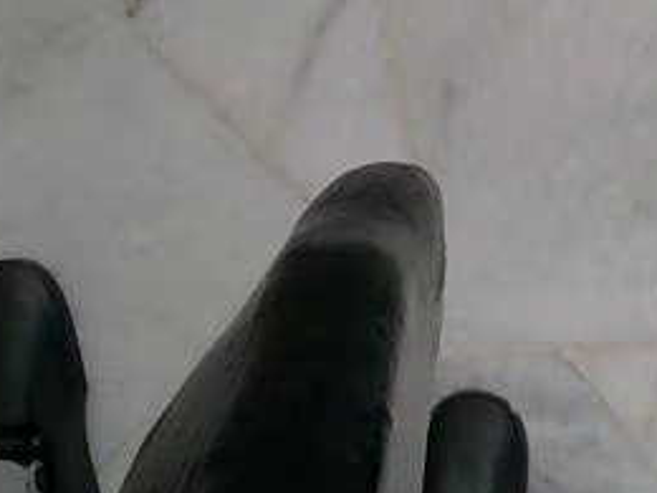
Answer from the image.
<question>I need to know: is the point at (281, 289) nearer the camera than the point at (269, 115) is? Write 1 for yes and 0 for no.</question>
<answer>1</answer>
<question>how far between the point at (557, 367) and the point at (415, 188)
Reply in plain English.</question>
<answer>The actual distance between the point at (557, 367) and the point at (415, 188) is close to 563 mm.</answer>
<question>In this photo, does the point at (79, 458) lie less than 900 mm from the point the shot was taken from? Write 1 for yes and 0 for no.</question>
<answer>1</answer>
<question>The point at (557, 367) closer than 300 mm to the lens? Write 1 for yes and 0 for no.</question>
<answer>0</answer>
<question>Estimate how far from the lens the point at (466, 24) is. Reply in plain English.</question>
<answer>The point at (466, 24) appears at a camera distance of 639 mm.</answer>
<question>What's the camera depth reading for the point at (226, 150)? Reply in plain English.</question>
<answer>The camera sees the point at (226, 150) at a depth of 669 mm.</answer>
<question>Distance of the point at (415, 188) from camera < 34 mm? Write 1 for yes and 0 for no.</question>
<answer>0</answer>
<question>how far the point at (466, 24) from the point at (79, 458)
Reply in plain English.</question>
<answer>distance from the point at (466, 24) to the point at (79, 458) is roughly 362 mm</answer>
